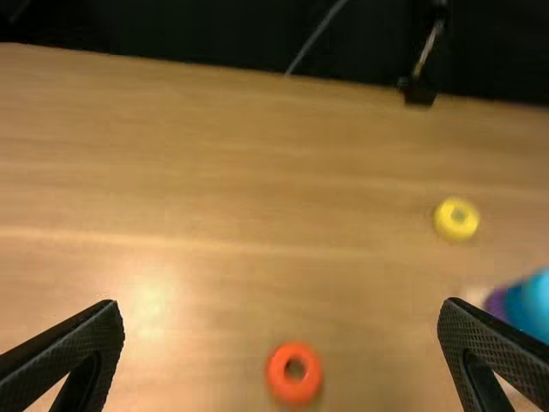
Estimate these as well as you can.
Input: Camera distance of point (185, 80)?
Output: 0.521 m
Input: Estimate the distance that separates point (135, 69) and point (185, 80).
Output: 0.080 m
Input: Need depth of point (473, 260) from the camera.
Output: 0.361 m
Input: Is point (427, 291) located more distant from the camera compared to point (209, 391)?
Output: yep
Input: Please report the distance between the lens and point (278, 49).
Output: 0.613 m
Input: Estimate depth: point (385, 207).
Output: 0.396 m
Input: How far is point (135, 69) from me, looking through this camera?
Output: 0.522 m
